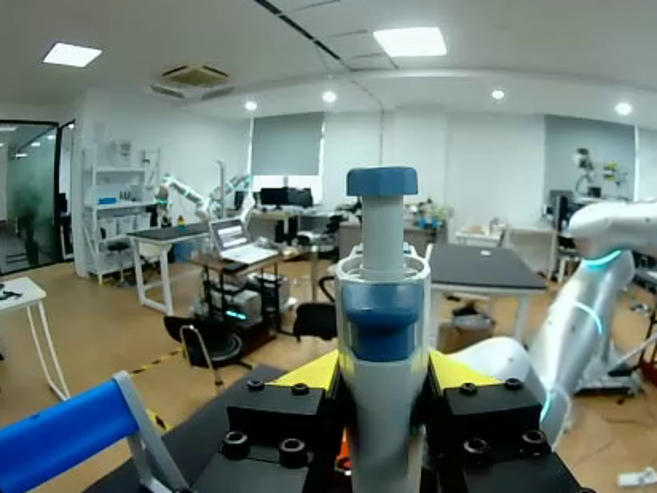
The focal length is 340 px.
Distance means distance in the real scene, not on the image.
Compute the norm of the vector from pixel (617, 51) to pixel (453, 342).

Around 2.92 m.

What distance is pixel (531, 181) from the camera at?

Its depth is about 4.43 m.

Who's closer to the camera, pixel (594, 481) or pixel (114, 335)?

Pixel (594, 481) is nearer the lens.

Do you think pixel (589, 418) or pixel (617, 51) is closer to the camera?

Pixel (589, 418) is the nearer one.

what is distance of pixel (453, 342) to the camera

2.18 m.

